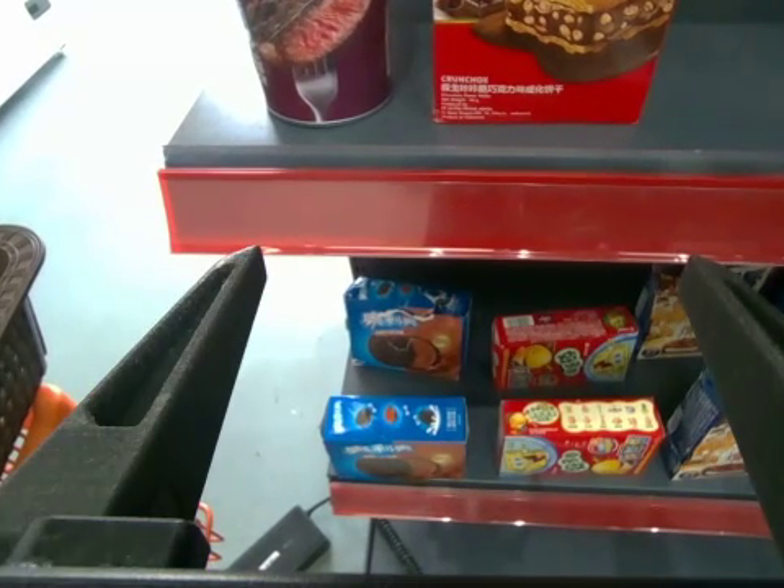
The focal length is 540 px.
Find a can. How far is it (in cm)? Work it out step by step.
Location: (319, 38)
Edges: (255, 62), (387, 62)
Size in pixels = 387 - 255 = 132 px
Physical size ≈ 6.0 cm
Distance from the camera = focal length × physical size / size in pixels = 540 × 6.0 / 132 = 24.5 cm
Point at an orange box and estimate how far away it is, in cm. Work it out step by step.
Location: (565, 435)
Edges: (500, 436), (663, 436)
Size in pixels = 663 - 500 = 163 px
Physical size ≈ 15.1 cm
Distance from the camera = focal length × physical size / size in pixels = 540 × 15.1 / 163 = 50.0 cm
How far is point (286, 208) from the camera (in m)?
0.248
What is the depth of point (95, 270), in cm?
169.6
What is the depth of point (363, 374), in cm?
64.5
